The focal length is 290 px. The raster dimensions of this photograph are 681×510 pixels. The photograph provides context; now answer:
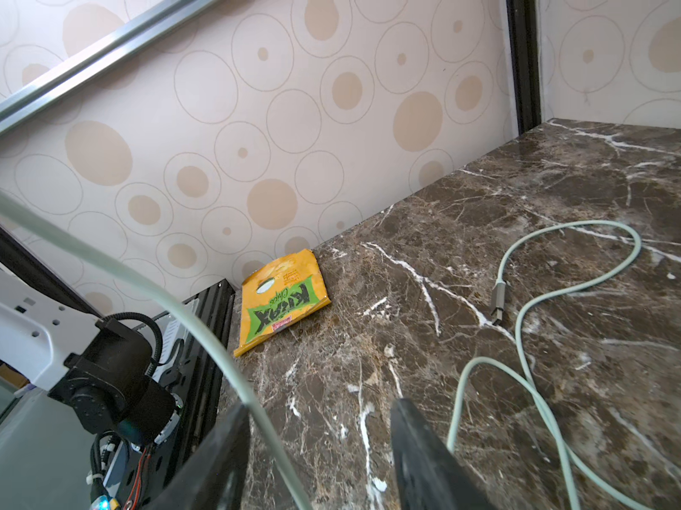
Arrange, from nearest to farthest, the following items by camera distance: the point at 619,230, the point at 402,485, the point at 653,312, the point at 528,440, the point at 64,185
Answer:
the point at 402,485 < the point at 528,440 < the point at 653,312 < the point at 619,230 < the point at 64,185

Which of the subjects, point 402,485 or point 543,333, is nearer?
point 402,485

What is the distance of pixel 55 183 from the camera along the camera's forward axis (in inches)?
19.01

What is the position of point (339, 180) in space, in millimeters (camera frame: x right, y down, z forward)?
(-4, -148, 604)

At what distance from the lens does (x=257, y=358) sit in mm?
406

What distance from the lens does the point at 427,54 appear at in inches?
21.20

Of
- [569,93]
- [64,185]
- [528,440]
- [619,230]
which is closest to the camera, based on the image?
[528,440]

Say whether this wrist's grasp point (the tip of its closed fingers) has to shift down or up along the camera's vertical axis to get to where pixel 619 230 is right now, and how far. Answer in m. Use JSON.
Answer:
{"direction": "up", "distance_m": 0.074}

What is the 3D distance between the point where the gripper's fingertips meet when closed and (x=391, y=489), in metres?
0.19

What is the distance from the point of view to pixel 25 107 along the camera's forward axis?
0.41 metres

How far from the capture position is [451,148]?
0.63m

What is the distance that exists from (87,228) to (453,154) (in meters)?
0.76

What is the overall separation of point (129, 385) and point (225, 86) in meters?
0.45

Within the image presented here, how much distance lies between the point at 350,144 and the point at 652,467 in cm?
53.6

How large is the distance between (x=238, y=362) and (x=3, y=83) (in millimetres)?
551

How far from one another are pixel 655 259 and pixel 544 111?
1.376ft

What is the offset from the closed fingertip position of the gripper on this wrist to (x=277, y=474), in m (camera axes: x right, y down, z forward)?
(-0.054, 0.149, 0.180)

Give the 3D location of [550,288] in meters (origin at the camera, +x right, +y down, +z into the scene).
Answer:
(0.215, 0.032, 0.311)

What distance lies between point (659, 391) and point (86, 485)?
60.1 centimetres

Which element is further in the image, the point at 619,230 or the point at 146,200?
the point at 146,200

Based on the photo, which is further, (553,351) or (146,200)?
(146,200)

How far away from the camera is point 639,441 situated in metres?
0.20

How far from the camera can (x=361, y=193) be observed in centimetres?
62.8

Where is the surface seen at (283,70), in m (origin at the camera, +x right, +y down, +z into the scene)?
(-0.102, -0.304, 0.492)

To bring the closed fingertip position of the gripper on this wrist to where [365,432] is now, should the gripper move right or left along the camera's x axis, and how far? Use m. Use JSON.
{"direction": "right", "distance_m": 0.030}

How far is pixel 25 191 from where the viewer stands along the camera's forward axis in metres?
0.48

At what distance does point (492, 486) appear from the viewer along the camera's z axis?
21.3cm
